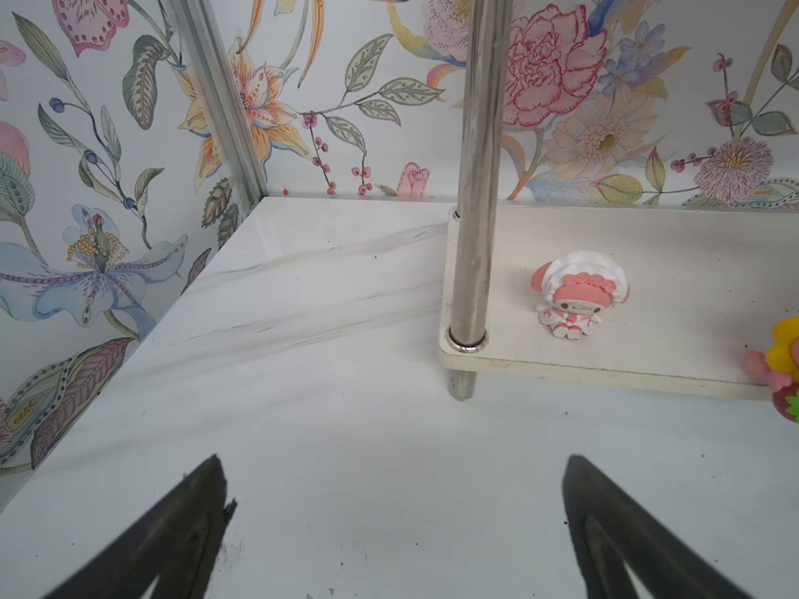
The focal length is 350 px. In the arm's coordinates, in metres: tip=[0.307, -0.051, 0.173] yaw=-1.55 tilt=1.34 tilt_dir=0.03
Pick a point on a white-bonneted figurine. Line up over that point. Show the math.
White-bonneted figurine: pixel (579, 294)
Going straight down, the gripper lands: below the picture
Error right in the picture ≈ 0.119 m
Error up in the picture ≈ 0.132 m
Picture right, in the arm's axes = (cos(yaw), sin(yaw)) = (cos(-1.55), sin(-1.55)) = (0.021, -1.000)
Picture up, in the arm's axes = (-sin(yaw), cos(yaw)) = (1.000, 0.021)
Move = error right * picture right + error up * picture up = 0.119 * (0.021, -1.000) + 0.132 * (1.000, 0.021) = (0.134, -0.116) m
Target = tip + move = (0.307, -0.051) + (0.134, -0.116) = (0.441, -0.167) m
Distance to move = sqrt(0.134^2 + (-0.116)^2) = 0.177 m
Already lined up (within 0.02 m)? 0.177 >= 0.02, so no
